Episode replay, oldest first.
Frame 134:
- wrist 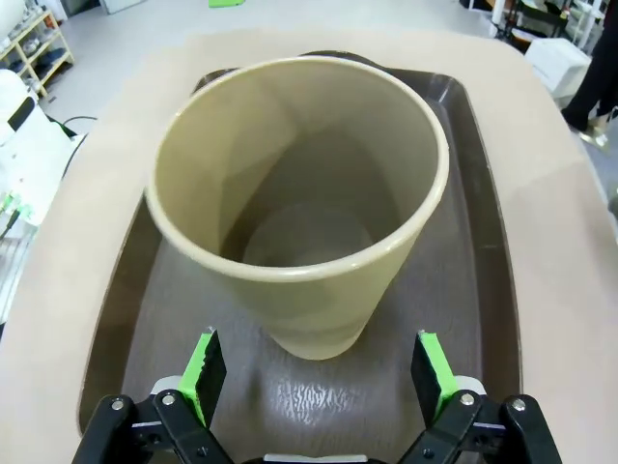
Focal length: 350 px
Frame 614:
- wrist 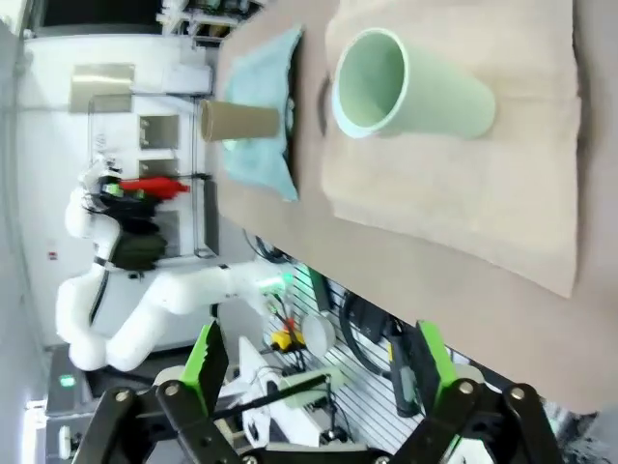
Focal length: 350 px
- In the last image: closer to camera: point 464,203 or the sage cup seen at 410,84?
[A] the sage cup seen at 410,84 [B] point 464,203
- A
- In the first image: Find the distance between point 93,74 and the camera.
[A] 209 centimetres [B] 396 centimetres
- A
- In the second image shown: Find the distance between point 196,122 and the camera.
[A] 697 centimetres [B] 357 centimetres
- B
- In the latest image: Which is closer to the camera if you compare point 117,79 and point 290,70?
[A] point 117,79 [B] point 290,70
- B
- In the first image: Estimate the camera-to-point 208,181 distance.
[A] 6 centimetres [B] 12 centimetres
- B
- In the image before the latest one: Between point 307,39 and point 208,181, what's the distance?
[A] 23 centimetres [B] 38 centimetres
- B
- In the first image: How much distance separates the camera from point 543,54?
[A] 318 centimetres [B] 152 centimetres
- B
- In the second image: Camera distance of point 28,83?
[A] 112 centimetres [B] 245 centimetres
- B
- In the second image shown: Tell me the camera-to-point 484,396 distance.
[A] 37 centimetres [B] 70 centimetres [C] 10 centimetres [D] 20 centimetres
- C
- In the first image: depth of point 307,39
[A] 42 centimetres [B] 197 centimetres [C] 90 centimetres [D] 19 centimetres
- A
